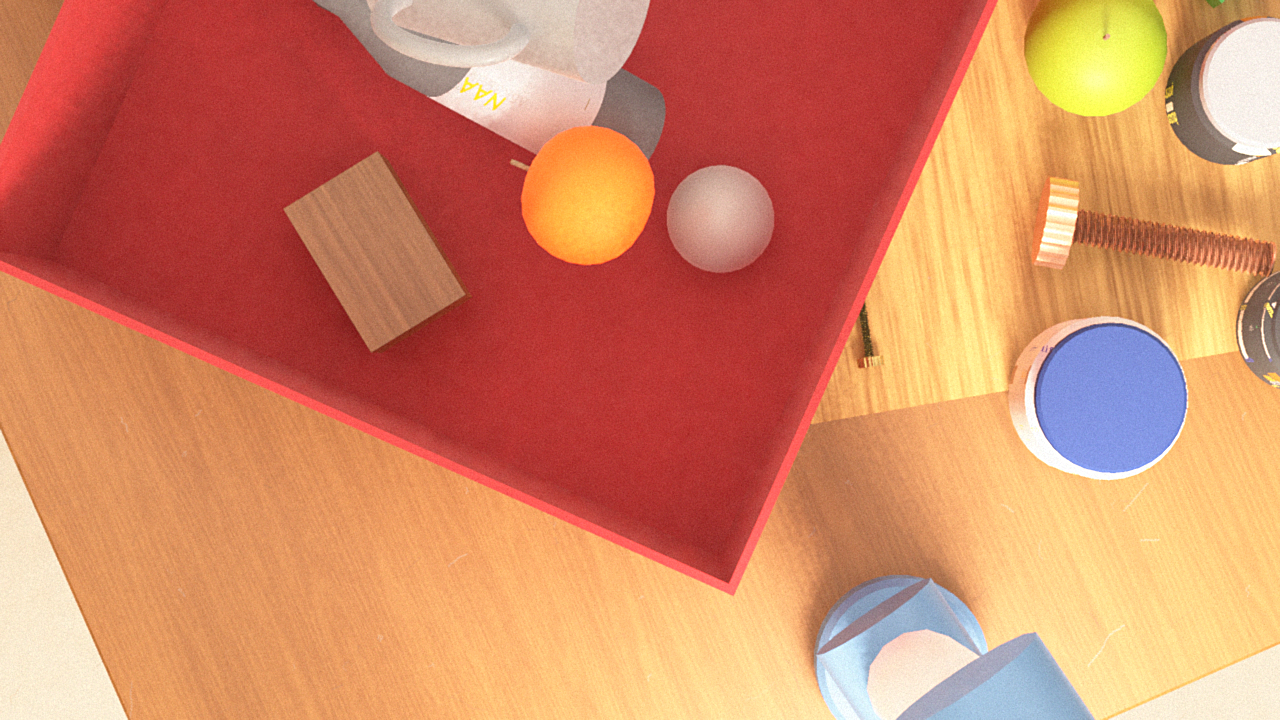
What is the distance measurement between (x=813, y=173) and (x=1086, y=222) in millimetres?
148

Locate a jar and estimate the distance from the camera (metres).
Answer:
(1098, 397), 1.592 metres

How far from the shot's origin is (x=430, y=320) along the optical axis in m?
1.663

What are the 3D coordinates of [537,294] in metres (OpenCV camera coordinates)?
(-0.055, -0.035, 1.690)

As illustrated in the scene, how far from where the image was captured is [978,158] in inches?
66.60

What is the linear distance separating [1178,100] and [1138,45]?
0.133 feet

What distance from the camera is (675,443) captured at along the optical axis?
5.543ft

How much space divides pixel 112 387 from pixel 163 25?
0.645ft

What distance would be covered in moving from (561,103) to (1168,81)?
1.110ft

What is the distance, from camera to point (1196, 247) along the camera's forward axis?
165.9 cm

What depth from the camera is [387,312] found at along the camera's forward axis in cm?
162.2

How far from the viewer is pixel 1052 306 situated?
66.60 inches

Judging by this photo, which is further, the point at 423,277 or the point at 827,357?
the point at 423,277

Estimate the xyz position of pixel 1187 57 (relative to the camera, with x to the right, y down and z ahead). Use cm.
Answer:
(28.7, -15.8, 164.6)

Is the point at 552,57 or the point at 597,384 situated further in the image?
the point at 597,384

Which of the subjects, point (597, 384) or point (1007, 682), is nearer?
point (1007, 682)

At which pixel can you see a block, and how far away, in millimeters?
[377,253], 1622 millimeters

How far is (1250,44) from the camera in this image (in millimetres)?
1586

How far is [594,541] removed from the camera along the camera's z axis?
66.63 inches
